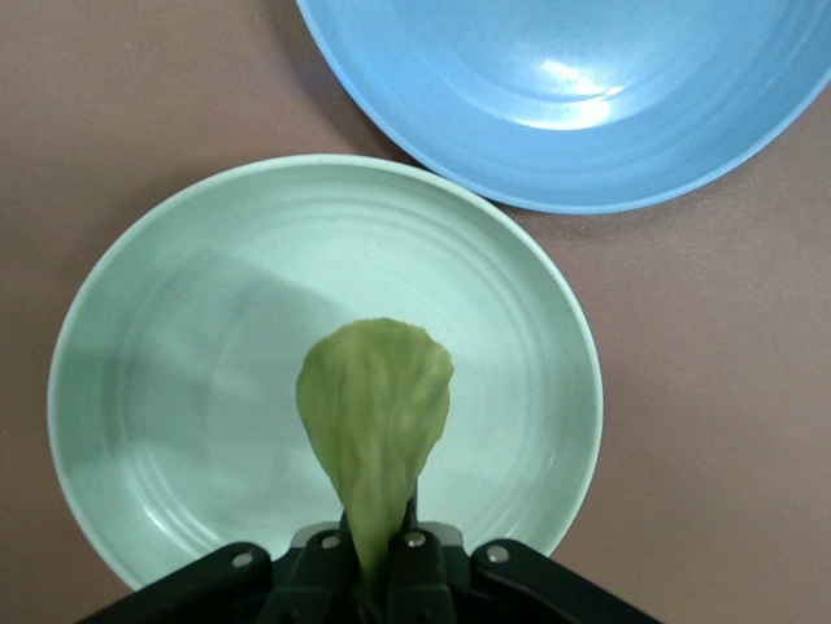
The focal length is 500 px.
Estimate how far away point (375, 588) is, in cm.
11.4
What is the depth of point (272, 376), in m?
0.19
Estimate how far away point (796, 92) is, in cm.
16.2
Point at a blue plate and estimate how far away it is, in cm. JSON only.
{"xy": [549, 104], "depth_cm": 17.8}
